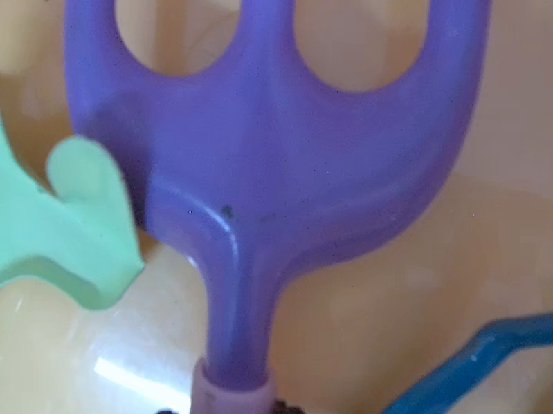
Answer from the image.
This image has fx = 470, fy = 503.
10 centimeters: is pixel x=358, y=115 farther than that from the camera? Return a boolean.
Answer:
false
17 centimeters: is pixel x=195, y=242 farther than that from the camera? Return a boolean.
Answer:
false
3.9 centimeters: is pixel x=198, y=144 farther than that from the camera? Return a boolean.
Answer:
true
